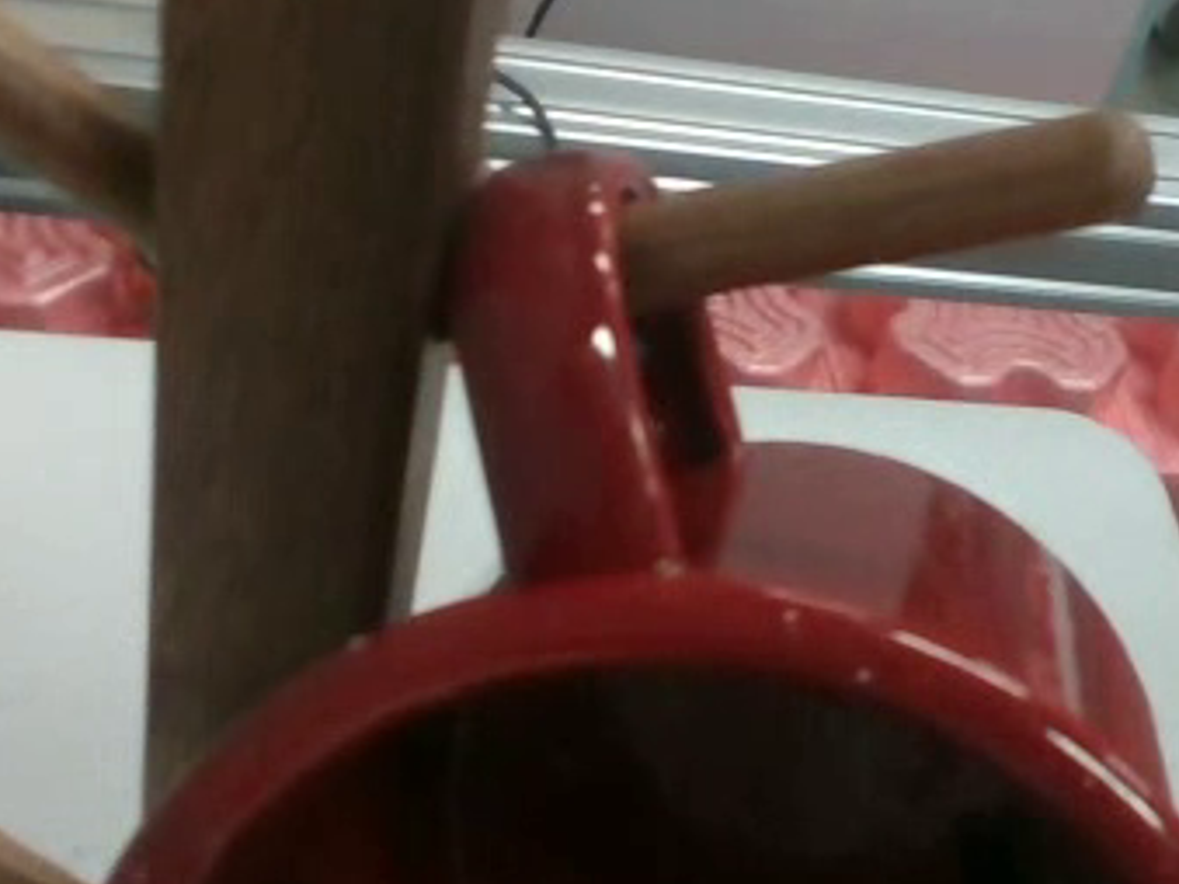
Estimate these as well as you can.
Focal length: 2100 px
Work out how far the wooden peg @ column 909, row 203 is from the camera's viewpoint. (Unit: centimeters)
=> 17.3 centimeters
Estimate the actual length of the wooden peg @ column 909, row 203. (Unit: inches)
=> 1.8 inches
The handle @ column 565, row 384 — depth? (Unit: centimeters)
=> 16.5 centimeters
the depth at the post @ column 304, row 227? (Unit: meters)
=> 0.166 meters
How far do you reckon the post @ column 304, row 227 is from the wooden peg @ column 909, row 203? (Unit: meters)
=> 0.049 meters
